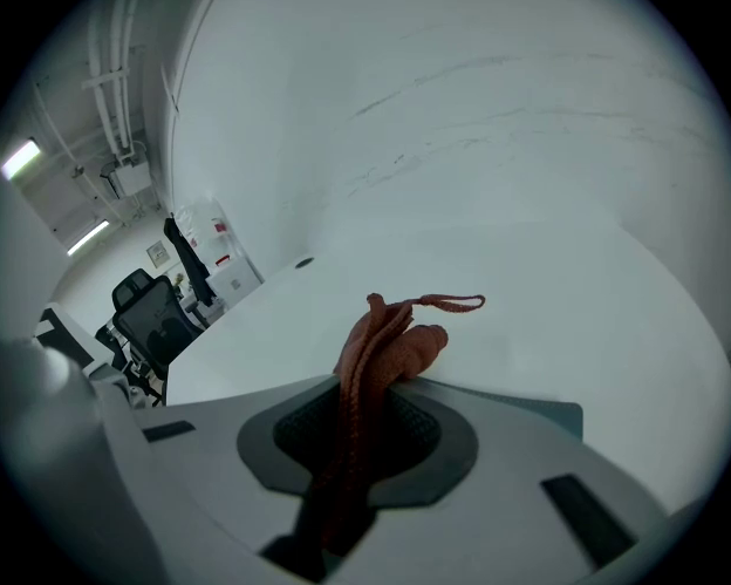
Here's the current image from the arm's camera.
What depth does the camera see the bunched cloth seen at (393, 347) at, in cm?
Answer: Roughly 9.7 cm
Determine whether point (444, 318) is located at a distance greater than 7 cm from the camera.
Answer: Yes
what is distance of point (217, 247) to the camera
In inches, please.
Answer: Roughly 38.6 in
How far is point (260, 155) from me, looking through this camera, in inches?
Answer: Roughly 19.7 in
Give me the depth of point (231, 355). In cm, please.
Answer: Roughly 25.7 cm
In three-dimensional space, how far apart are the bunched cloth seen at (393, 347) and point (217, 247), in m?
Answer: Roughly 1.392 m
